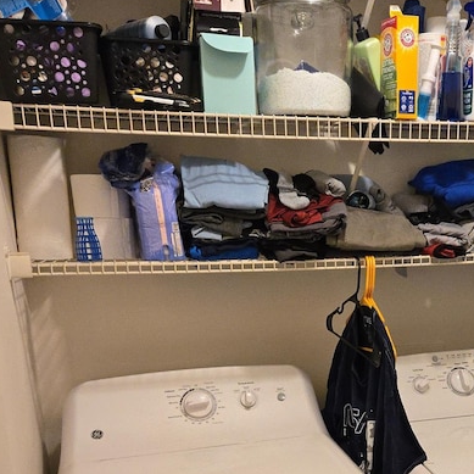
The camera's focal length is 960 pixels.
<question>How much does the white paper towel roll seen at 40,196 measure along its longest side? [m] Roughly is fine. Leave out the unit.</question>
<answer>0.3</answer>
<question>How far does the camera sit from the black storage basket seen at 45,60? [m] Roughly is fine. Leave out the unit.</question>
<answer>2.0</answer>
